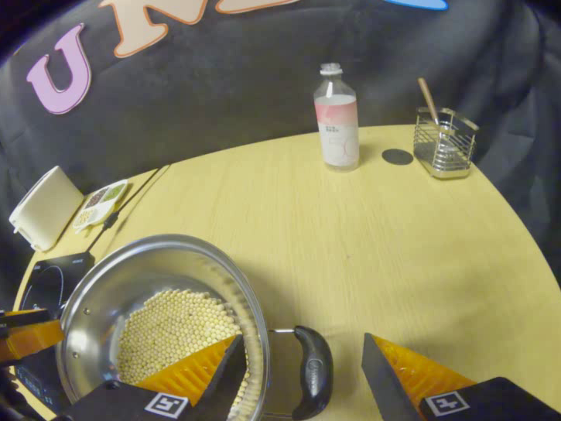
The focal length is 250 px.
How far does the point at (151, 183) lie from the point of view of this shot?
54.0 cm.

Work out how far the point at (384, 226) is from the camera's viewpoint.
29.5 cm.

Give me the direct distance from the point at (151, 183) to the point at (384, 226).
51.7 cm.

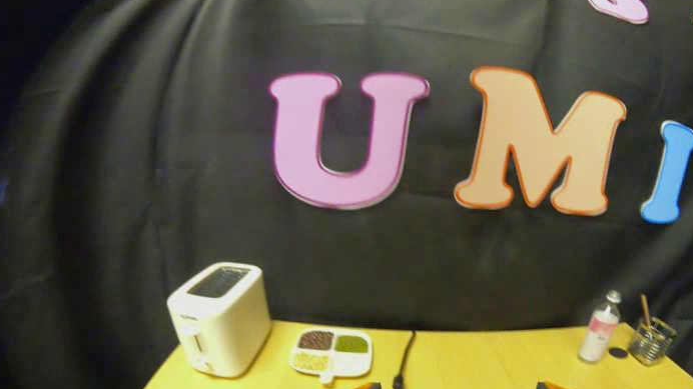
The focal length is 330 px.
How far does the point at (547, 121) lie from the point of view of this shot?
50.6 cm.

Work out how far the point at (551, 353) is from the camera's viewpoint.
49.9 cm.

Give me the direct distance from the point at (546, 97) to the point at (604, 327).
54.2 cm.

